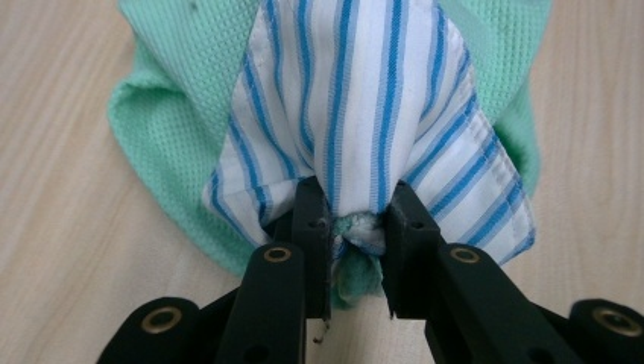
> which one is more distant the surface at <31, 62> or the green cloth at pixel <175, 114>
the surface at <31, 62>
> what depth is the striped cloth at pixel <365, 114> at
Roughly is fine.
8 centimetres
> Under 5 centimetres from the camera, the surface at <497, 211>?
no
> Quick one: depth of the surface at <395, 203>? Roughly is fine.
9 centimetres
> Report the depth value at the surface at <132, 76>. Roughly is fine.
11 centimetres
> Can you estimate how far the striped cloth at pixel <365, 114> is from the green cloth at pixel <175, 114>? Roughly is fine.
7 centimetres
